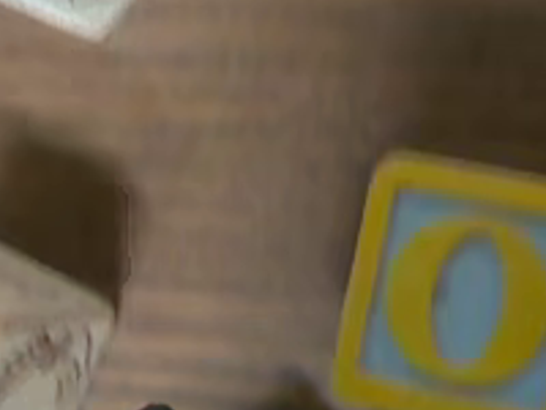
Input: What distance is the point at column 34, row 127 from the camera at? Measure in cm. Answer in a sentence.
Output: Along the camera's viewing axis, the point at column 34, row 127 is 16.0 cm out.
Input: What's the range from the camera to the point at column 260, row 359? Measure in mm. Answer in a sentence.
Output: The camera sees the point at column 260, row 359 at a depth of 143 mm.
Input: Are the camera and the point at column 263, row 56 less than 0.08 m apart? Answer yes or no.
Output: No
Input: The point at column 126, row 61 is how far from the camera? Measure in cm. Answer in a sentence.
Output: Measured from the camera, the point at column 126, row 61 is 15.5 cm away.
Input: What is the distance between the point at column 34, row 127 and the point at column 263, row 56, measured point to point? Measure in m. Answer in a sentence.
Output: Going straight from the point at column 34, row 127 to the point at column 263, row 56 covers 0.042 m.
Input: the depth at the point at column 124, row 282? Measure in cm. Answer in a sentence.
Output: Along the camera's viewing axis, the point at column 124, row 282 is 15.2 cm out.
